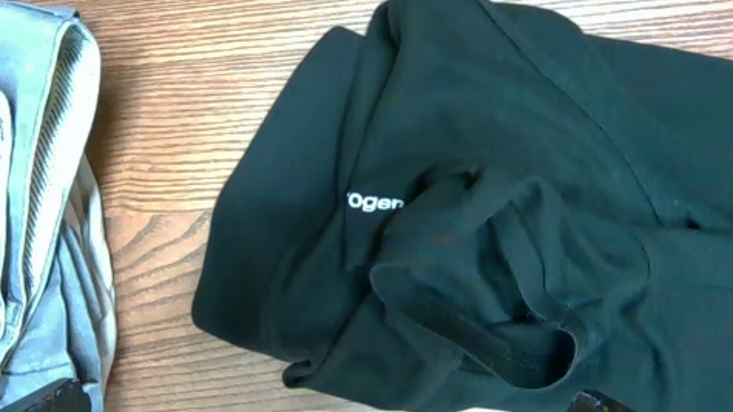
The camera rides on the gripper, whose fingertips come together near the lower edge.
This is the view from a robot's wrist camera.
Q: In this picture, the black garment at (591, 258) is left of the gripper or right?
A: right
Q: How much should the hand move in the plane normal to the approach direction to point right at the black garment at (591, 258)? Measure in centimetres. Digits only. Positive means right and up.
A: (13.7, -5.5)
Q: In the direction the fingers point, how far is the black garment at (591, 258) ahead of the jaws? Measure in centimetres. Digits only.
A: 15.7
